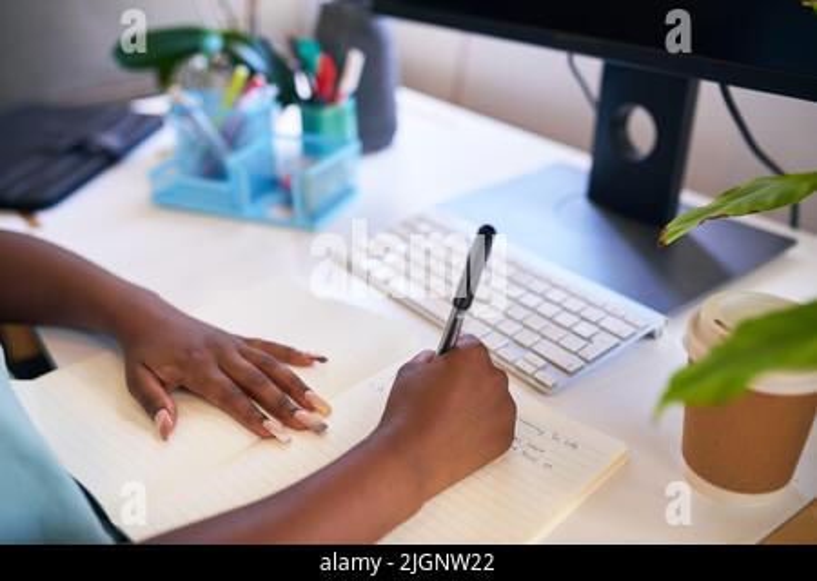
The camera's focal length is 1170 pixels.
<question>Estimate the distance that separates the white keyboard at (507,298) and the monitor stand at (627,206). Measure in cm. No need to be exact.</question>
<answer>roughly 18 cm</answer>
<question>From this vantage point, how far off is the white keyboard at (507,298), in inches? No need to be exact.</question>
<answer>roughly 31 in</answer>
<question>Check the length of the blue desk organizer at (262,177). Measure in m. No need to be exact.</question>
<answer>roughly 0.17 m</answer>
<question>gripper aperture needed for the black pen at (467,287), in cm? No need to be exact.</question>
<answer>roughly 1 cm</answer>
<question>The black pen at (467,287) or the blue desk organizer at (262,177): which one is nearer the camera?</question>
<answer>the black pen</answer>
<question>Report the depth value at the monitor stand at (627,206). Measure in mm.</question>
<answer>roughly 910 mm</answer>
